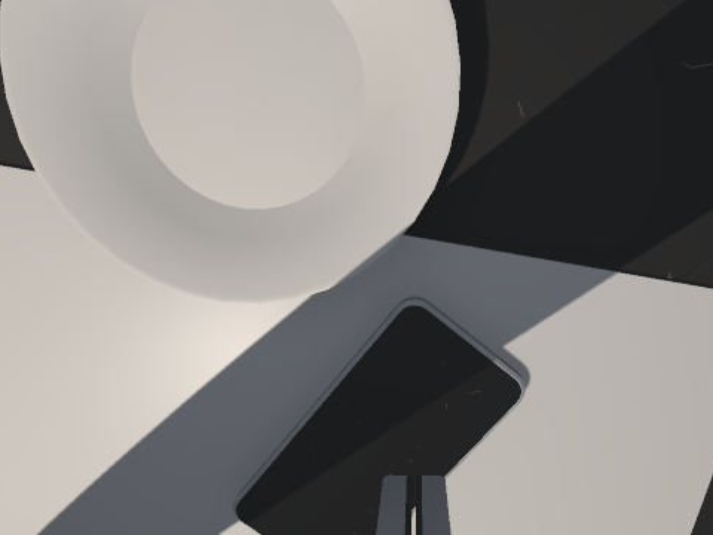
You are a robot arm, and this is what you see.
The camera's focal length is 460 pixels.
Q1. Q: in the gripper's own frame, how should the end effector translate to align with the plate near (235, 131), in cm? Reply in plain English.
A1. I'd say 7.4 cm to the left and 10.4 cm up.

Q2. Find: distance between gripper tips and the phone near (382, 425). [cm] Reply in plain English.
A2. Close to 7.9 cm.

Q3. Tell me which is closer to the gripper: the surface at (337, 427) or the surface at (190, 458). Reply in plain English.
A3. The surface at (337, 427) is the closer one.

Q4. Report the depth value at the plate near (235, 131). [cm] Reply in plain English.
A4. About 18.8 cm from the camera.

